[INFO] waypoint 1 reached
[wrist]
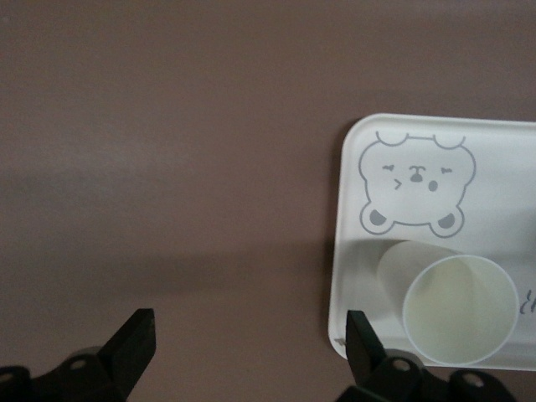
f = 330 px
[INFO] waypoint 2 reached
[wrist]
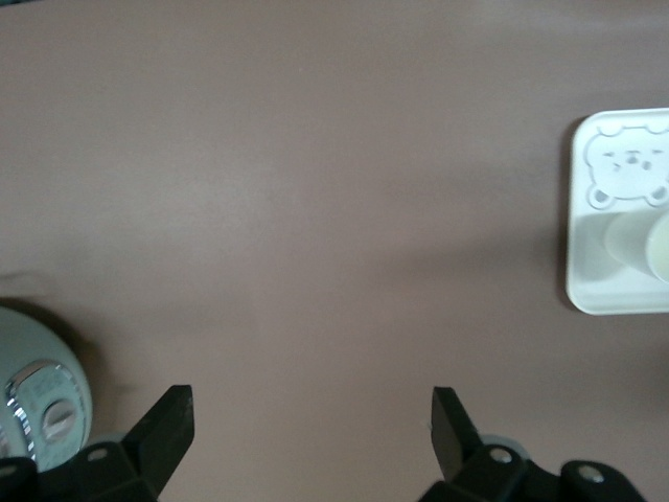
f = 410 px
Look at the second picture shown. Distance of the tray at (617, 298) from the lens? About 45.8 cm.
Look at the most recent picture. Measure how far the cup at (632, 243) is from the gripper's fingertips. About 38.5 cm.
